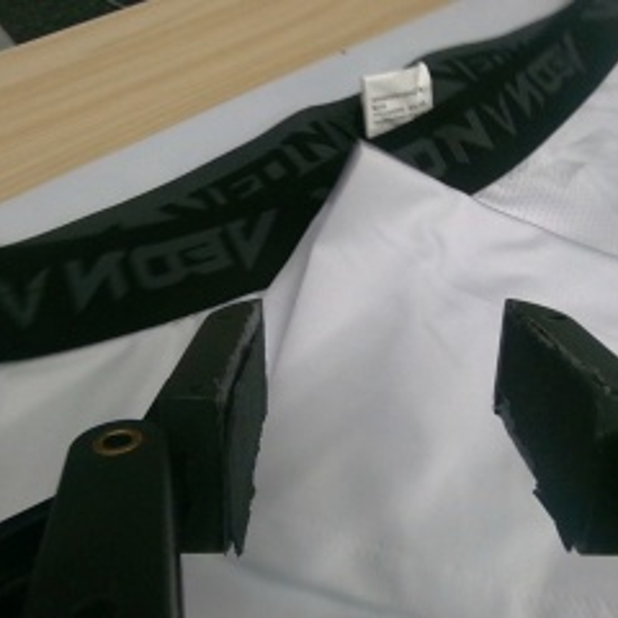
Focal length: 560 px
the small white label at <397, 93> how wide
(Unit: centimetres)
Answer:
approx. 2 centimetres
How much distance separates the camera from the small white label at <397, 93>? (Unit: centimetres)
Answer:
approx. 21 centimetres
